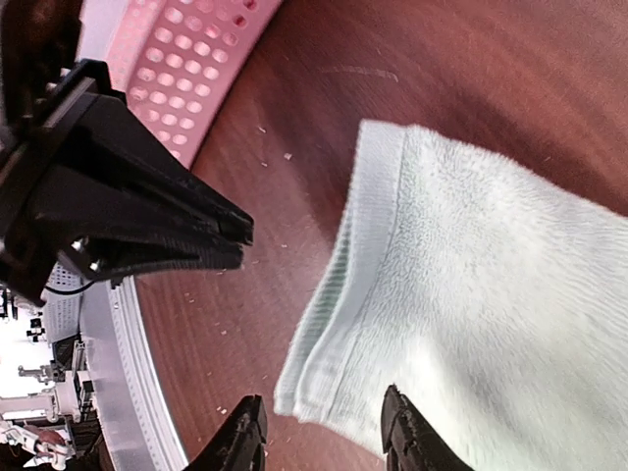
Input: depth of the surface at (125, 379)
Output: Around 40.7 cm
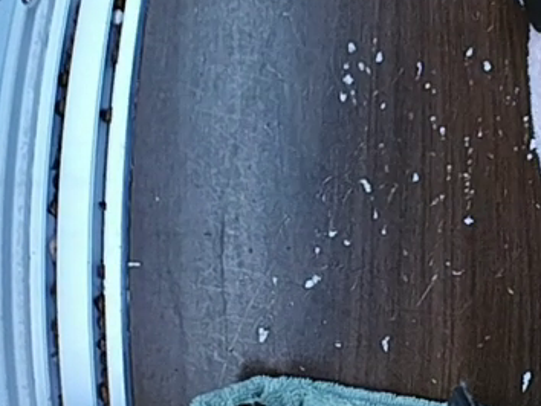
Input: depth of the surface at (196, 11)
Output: Around 24.1 cm
